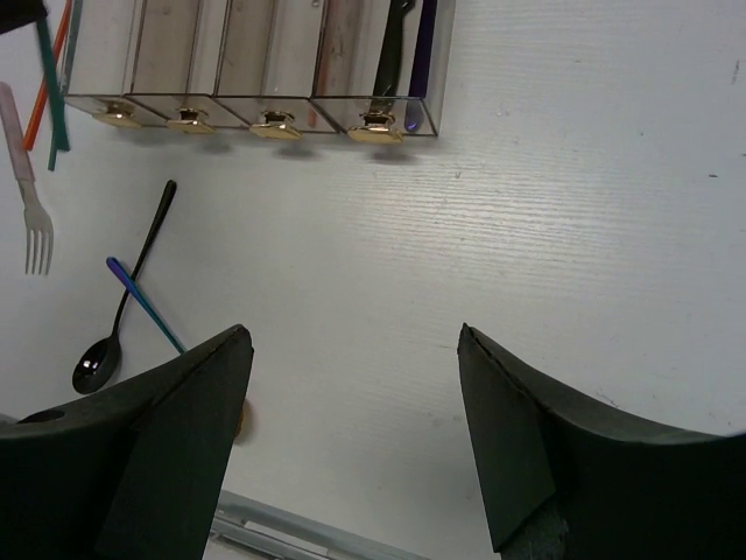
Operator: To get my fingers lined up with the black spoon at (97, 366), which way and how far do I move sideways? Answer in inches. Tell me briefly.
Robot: 9.6 inches to the left, more or less.
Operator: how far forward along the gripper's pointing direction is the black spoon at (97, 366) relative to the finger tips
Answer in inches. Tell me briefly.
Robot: 4.7 inches ahead.
